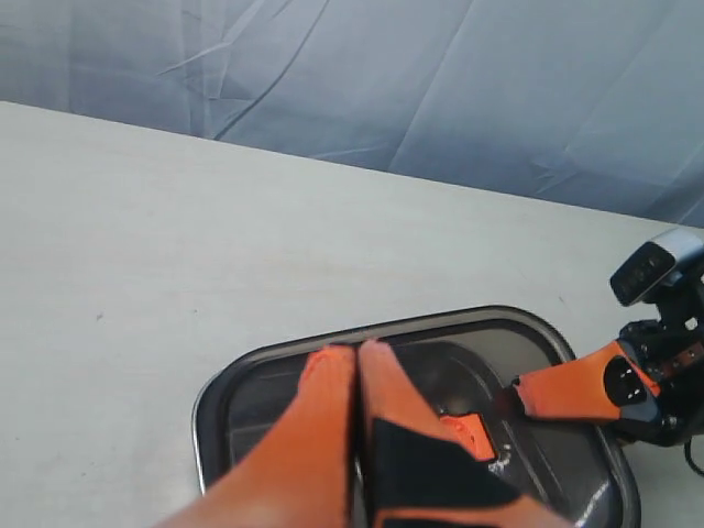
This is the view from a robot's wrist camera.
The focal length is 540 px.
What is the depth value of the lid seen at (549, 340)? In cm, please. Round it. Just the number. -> 42
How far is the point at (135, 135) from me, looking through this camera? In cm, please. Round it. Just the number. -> 54
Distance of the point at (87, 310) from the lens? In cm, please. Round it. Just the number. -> 39
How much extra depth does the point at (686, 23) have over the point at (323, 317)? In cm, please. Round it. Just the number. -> 20
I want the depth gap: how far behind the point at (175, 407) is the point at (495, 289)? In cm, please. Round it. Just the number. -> 21
